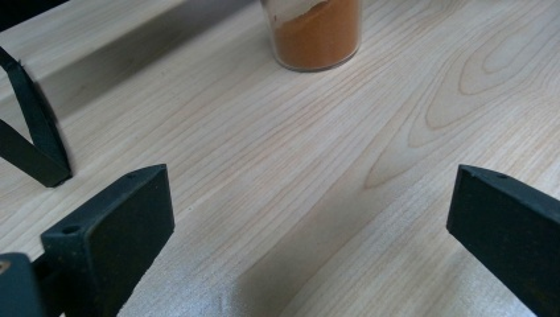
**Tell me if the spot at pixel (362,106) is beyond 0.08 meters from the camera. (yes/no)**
yes

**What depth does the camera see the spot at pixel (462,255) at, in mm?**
The spot at pixel (462,255) sits about 86 millimeters away.

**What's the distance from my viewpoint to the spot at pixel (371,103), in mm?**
That's 132 millimeters.

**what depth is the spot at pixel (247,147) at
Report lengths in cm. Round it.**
That's 13 centimeters.

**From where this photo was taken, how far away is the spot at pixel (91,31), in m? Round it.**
0.26 meters.

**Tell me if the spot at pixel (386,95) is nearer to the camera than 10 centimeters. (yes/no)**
no

